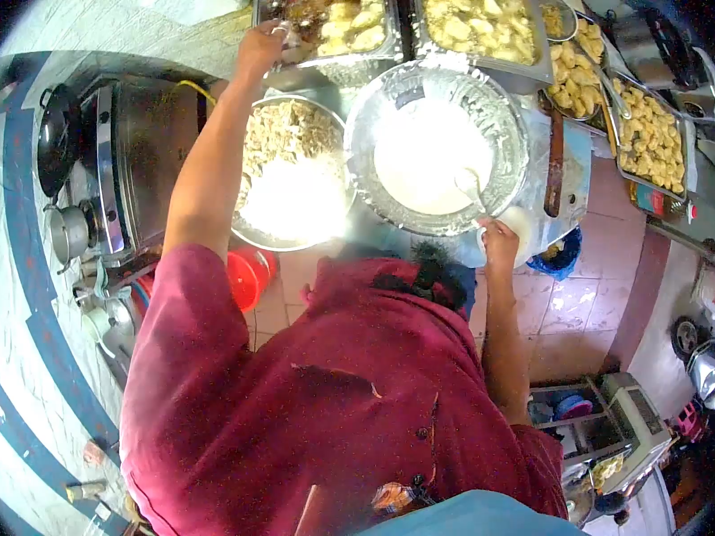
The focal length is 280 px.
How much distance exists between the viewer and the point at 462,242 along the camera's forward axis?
0.674 meters

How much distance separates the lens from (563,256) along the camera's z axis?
3.491 feet

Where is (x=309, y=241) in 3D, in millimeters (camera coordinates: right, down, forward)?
(-129, -72, 726)

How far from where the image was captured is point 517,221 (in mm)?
605

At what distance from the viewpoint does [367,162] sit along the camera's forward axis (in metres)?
0.554

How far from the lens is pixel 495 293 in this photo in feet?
1.417

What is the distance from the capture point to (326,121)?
57.5cm

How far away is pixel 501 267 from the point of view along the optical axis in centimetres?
42.3

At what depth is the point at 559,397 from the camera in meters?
1.432

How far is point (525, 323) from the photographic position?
4.464 feet

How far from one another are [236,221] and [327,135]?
0.330 m

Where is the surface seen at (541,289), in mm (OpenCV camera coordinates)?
(1074, 112, 1339)

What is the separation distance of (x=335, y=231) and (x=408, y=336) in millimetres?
445

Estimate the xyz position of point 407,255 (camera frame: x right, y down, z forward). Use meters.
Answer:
(0.125, -0.031, 0.683)
